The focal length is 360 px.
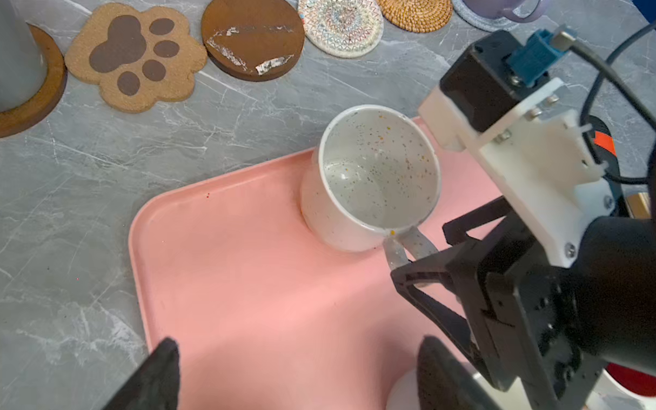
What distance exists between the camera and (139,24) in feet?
1.091

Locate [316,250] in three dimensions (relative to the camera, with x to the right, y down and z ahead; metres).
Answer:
(-0.011, 0.035, 0.325)

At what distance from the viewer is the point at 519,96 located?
0.520 feet

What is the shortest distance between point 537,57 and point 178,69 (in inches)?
11.81

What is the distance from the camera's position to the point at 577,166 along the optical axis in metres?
0.164

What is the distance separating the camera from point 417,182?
0.287 metres

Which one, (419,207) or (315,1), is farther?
(315,1)

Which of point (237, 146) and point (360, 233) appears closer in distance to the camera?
point (360, 233)

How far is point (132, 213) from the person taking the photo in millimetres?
296

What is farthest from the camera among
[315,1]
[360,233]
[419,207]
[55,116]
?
[315,1]

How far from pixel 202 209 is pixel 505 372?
23.5 centimetres

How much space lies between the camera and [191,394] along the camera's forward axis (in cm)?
27.4

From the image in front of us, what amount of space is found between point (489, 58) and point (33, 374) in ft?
1.109

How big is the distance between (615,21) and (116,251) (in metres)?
0.697

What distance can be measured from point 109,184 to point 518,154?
0.299 m

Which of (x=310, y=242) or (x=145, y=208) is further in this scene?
(x=310, y=242)

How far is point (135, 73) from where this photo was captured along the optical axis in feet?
1.045

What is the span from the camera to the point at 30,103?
0.933 ft

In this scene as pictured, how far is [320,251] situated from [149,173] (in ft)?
0.533

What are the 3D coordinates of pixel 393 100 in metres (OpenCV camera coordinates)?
(0.070, -0.108, 0.394)

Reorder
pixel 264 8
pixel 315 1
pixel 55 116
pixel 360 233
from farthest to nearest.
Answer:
pixel 315 1, pixel 264 8, pixel 55 116, pixel 360 233

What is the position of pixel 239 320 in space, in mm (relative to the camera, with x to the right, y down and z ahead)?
(-71, 82, 295)

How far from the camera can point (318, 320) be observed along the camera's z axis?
1.020ft
